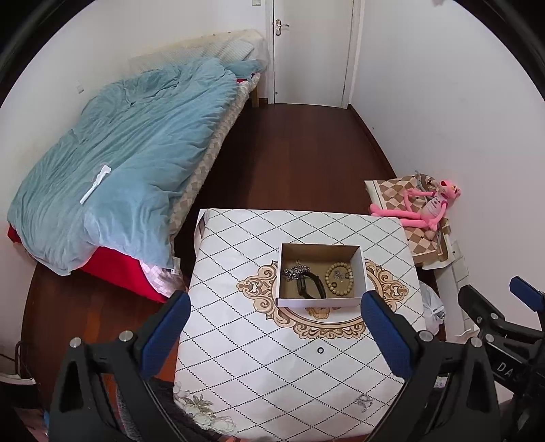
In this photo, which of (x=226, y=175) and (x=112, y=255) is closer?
(x=112, y=255)

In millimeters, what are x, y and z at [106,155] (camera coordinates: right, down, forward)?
(-739, -336, 651)

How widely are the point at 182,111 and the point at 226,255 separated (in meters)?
0.69

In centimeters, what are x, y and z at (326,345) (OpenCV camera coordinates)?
(10.9, 23.9, 38.1)

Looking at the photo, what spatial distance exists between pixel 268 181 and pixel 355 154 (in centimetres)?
78.4

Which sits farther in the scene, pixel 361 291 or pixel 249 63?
pixel 249 63

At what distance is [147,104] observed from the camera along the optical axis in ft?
3.41

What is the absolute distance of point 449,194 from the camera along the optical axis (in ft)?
2.22

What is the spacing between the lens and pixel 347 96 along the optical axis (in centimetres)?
197.0

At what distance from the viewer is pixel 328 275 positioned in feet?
1.54

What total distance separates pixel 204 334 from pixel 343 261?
365 mm

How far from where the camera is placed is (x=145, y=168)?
1.566 feet

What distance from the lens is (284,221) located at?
22.32 inches

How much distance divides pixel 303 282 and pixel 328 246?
3.71 inches

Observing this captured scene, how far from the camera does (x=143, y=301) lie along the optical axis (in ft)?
2.82

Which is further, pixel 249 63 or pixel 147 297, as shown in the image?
pixel 249 63

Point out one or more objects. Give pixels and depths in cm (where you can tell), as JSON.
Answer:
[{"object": "patterned table", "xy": [273, 374], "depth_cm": 34.8}, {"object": "open cardboard box", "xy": [362, 272], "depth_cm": 41.0}, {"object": "wooden bead bracelet", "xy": [340, 279]}, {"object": "closed door", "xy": [310, 51]}, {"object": "small dark ring", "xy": [320, 350]}, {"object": "blue duvet", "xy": [129, 153]}]

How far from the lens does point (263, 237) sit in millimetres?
538
